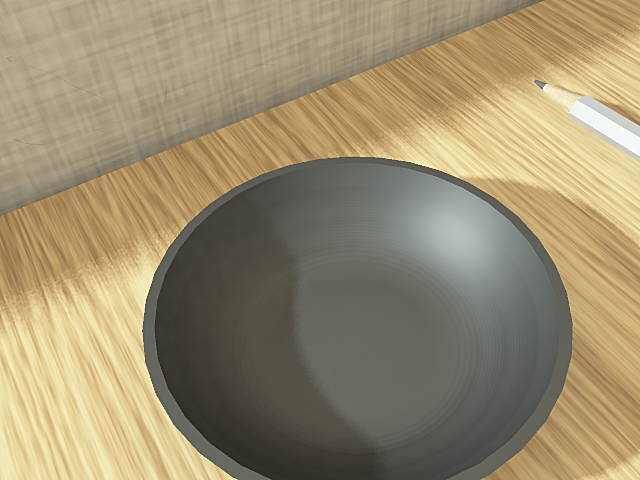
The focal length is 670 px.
Checking: how far is the point at x=406, y=111 from my camera right now (cm)? Round it. Digits only. Answer: 26
What depth does the camera see the bowl seen at x=357, y=326 at (cm)? Round it. Digits only. Answer: 19
Is the point at x=336, y=417 in excess of 30 cm from the lens? (yes/no) Answer: No.
